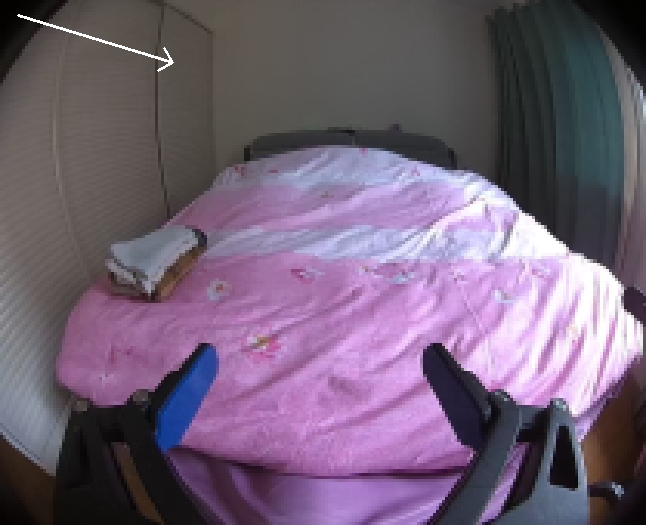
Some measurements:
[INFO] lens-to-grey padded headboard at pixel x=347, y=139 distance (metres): 1.89
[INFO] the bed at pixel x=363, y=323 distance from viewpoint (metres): 0.38
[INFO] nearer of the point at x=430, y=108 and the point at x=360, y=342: point at x=360, y=342
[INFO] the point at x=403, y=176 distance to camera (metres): 0.88
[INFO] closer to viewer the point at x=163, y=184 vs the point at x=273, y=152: point at x=163, y=184
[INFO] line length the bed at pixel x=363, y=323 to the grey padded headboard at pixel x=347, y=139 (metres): 1.95
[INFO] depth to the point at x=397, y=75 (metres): 1.70
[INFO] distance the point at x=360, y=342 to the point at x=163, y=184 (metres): 1.78
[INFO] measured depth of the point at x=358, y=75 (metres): 1.74
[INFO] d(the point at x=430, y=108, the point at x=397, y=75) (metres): 0.45
